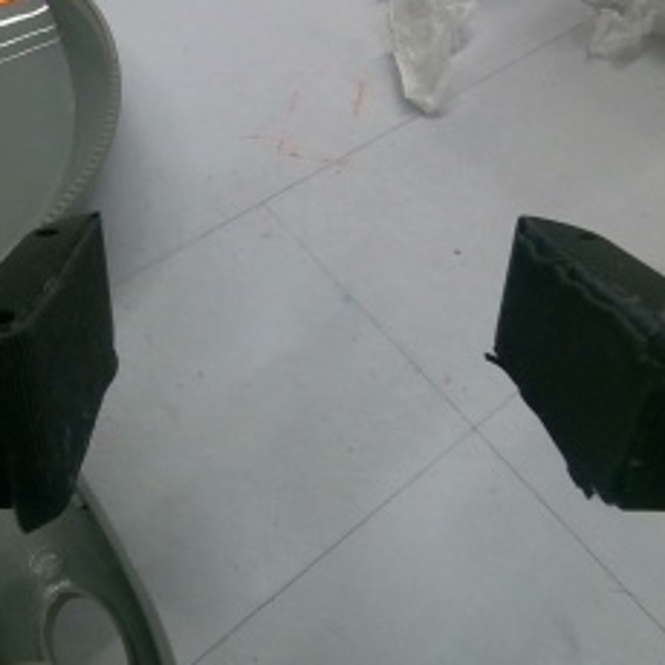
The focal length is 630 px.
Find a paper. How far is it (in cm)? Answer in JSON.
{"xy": [429, 15], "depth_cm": 24.2}
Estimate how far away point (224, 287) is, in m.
0.184
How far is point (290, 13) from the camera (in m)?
0.248
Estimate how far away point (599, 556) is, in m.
0.150
